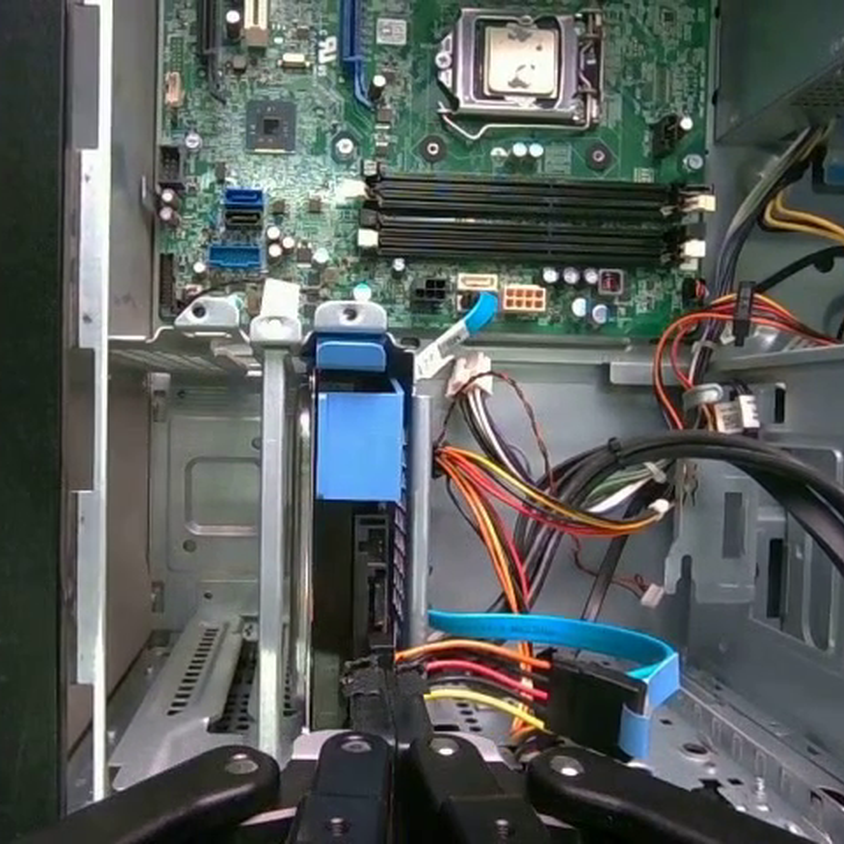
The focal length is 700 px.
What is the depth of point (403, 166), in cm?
31.4
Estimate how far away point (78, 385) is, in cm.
15.8
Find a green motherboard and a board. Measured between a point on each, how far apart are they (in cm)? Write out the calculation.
Green motherboard: pixel (298, 104), depth ≈ 31.2 cm
Board: pixel (658, 39), depth ≈ 31.8 cm
Gap in the image plane ≈ 17.0 cm
Depth gap = 31.8 − 31.2 = 0.6 cm
Total distance = √(gap in the image plane² + depth gap²) = √(17.0² + 0.6²) = 17.0 cm
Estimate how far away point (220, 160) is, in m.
0.311
